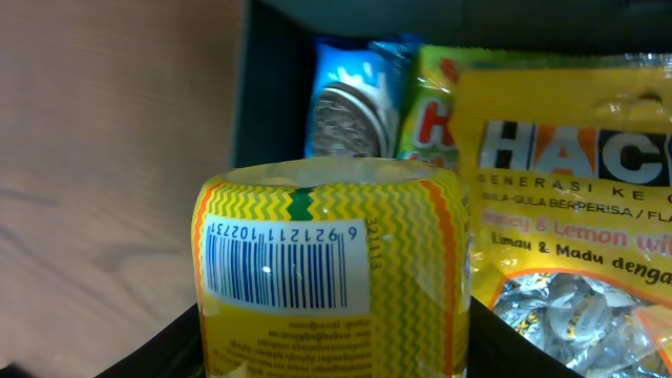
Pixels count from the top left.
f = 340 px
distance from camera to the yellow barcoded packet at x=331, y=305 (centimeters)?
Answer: 5.2
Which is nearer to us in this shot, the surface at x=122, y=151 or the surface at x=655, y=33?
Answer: surface at x=655, y=33
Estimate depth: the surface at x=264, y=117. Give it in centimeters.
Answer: 14.7
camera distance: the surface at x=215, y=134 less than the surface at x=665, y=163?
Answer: no
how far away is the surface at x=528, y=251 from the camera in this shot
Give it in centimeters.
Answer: 12.1
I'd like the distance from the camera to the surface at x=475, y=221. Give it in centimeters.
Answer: 13.1
